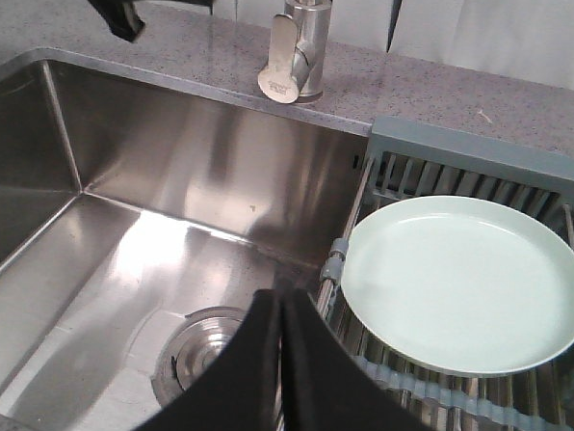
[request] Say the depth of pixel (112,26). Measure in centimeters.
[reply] approximately 36.2 centimeters
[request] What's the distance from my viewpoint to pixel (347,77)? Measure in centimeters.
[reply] approximately 54.1 centimeters
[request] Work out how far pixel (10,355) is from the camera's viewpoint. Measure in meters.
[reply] approximately 0.489 meters
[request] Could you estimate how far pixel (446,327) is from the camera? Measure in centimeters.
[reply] approximately 36.5 centimeters
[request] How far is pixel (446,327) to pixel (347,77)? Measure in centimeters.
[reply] approximately 30.4 centimeters
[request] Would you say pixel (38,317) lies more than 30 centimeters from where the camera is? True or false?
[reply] true
